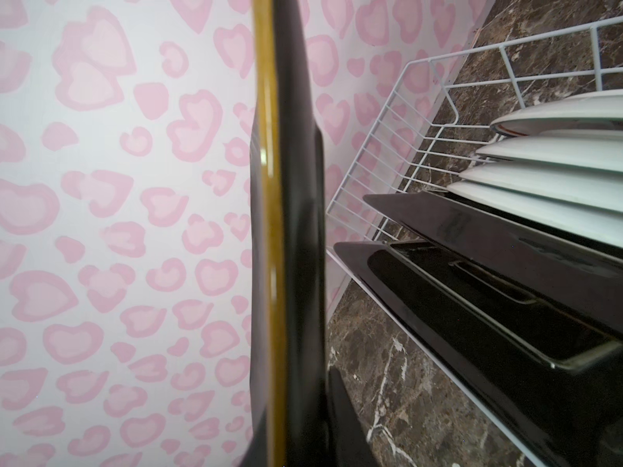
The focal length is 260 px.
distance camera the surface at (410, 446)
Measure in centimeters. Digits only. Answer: 34.3
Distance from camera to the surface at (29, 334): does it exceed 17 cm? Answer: Yes
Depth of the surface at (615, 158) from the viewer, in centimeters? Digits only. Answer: 14.7
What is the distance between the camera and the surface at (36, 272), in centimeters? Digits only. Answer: 35.7
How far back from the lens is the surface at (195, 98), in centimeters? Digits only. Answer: 38.3
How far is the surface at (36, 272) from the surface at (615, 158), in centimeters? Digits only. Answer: 59.6
